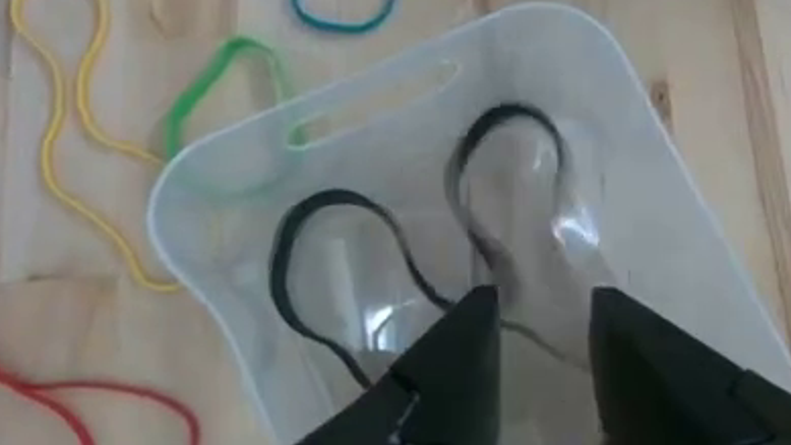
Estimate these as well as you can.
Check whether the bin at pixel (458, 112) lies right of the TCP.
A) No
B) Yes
A
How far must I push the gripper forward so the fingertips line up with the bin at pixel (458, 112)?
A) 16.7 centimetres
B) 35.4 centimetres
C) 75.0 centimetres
A
